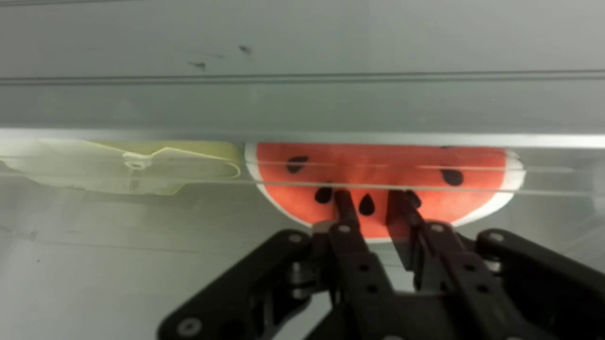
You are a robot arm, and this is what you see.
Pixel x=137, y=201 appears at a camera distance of 26.5 centimeters.
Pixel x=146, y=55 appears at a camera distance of 12.3 centimeters.
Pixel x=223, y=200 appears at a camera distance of 25.8 centimeters.
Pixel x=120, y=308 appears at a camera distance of 23.8 centimeters.
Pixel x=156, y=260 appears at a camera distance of 24.8 centimeters.
